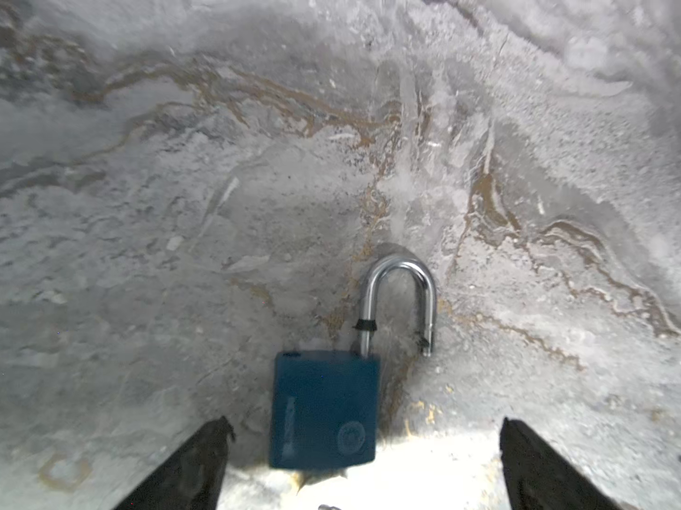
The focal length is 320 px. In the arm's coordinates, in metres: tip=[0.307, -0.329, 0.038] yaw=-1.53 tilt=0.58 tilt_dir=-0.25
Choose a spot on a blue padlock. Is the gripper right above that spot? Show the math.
Blue padlock: at (328, 382)
Where the gripper would land: (355, 425)
Error right in the picture ≈ -0.009 m
Error up in the picture ≈ 0.014 m
Picture right, in the arm's axes = (cos(yaw), sin(yaw)) = (cos(-1.53), sin(-1.53)) = (0.041, -0.999)
Picture up, in the arm's axes = (-sin(yaw), cos(yaw)) = (0.999, 0.041)
Move = error right × picture right + error up × picture up = -0.009 × (0.041, -0.999) + 0.014 × (0.999, 0.041) = (0.014, 0.010) m
New position = tip + move = (0.307, -0.329) + (0.014, 0.010) = (0.321, -0.319) m
Distance to move = √(0.014² + 0.010²) = 0.017 m
Lined up (within 0.02 m)? 0.017 < 0.02, so yes
